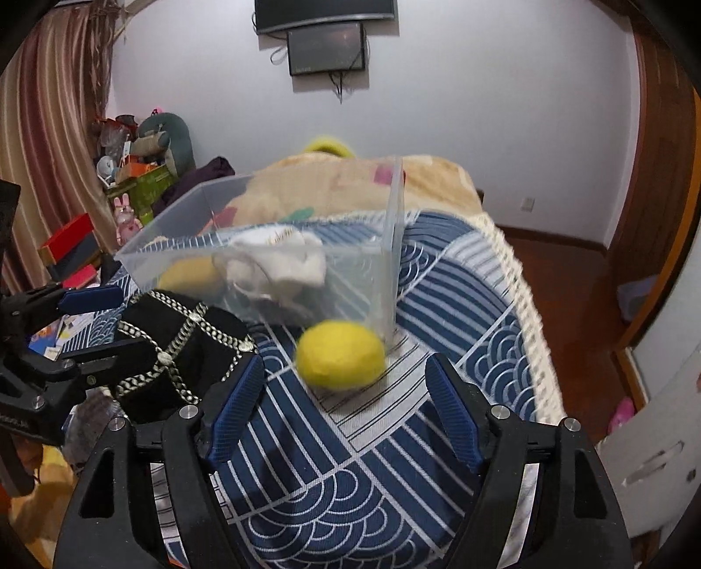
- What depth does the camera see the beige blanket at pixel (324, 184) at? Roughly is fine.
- Approx. 0.28 metres
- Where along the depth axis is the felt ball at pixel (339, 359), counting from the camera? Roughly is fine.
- Approx. 0.12 metres
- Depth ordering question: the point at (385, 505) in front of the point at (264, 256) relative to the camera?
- Yes
